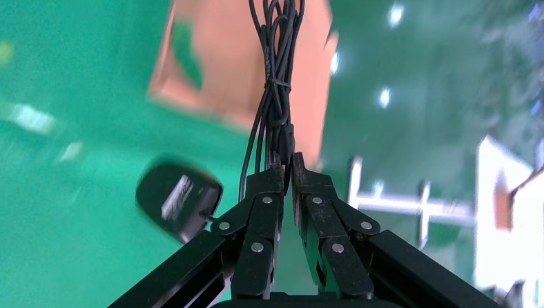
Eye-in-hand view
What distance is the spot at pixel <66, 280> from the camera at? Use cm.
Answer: 27.5 cm
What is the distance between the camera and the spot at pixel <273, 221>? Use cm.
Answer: 10.1 cm
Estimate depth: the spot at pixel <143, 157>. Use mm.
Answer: 325 mm
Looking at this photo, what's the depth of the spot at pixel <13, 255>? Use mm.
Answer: 253 mm
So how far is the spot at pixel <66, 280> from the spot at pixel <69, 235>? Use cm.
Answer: 4.2 cm
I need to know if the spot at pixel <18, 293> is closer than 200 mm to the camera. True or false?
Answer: false
